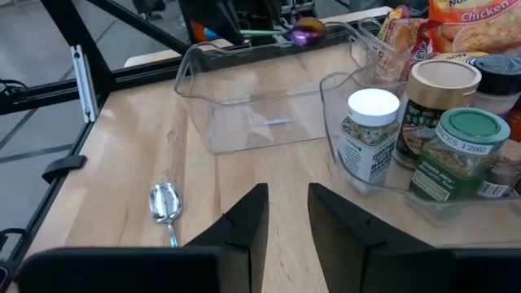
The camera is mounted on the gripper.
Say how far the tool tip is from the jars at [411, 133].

9.1 inches from the fingertips.

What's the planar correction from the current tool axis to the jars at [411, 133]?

It's 5.9 inches right and 1.2 inches down.

